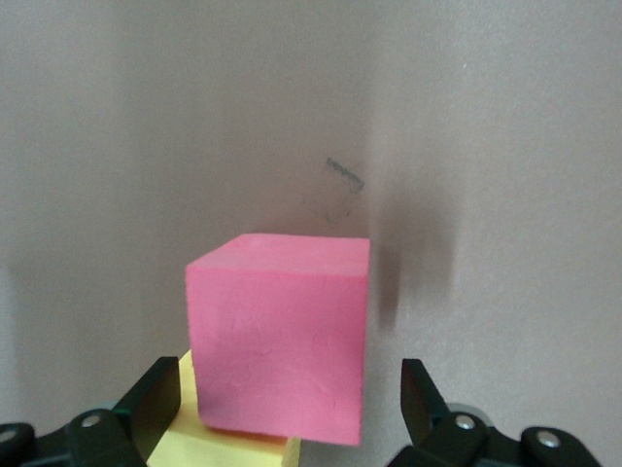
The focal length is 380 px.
Prompt: Does the red cube measure less than 10 centimeters from side to side?
Response: Yes

Prompt: Could you estimate how far the red cube is from the camera? (in centimetres) Digits only.
Response: 11.8

